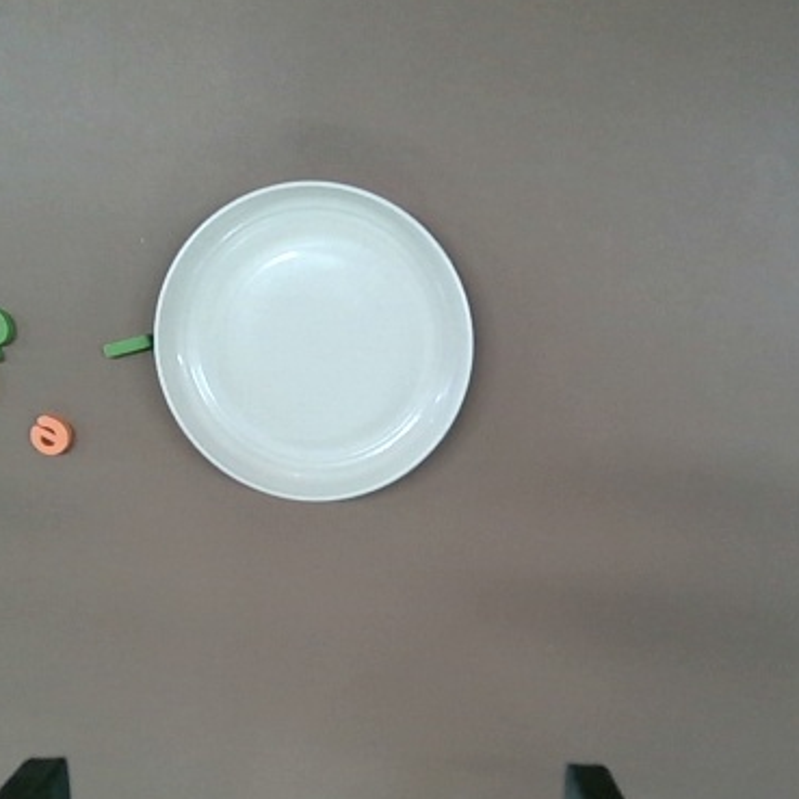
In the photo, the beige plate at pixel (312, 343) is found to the left of the gripper.
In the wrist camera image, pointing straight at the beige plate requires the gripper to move up.
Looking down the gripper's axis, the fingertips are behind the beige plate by 39.1 centimeters.
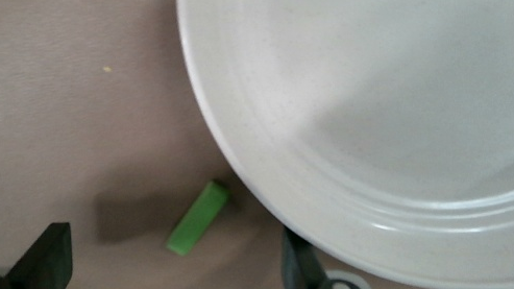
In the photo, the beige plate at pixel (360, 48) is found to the right of the gripper.
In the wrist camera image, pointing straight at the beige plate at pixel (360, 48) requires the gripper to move up.
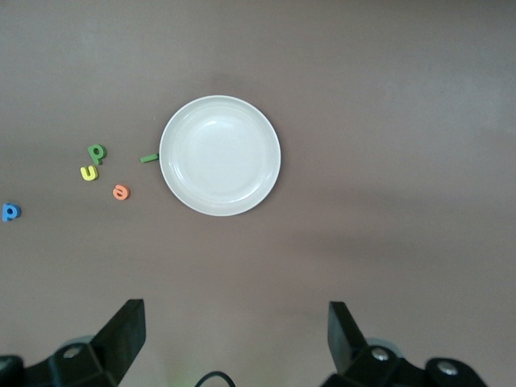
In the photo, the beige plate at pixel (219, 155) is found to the left of the gripper.
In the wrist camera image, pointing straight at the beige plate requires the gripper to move up.
